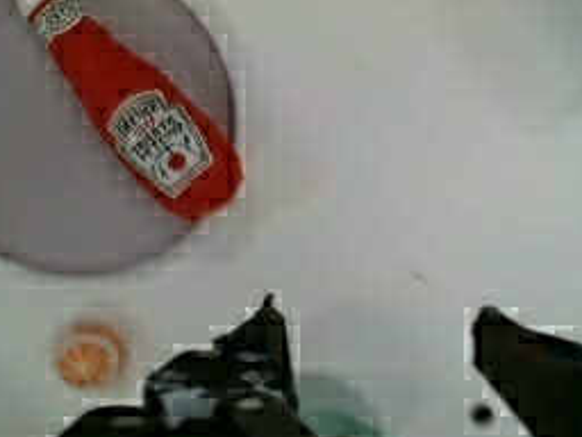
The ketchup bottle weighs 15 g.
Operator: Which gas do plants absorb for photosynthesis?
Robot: Carbon dioxide
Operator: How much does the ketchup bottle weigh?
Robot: 15 g
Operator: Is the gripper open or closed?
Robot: Open
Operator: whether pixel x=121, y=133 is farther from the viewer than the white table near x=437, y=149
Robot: nope
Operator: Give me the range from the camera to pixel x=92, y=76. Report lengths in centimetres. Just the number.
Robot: 46.5
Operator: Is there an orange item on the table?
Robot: Yes, there is a small round orange item on the table.
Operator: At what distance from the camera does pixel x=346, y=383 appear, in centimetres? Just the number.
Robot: 54.3
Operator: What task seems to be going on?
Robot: A robot gripper seems to be picking up or placing items on a table.
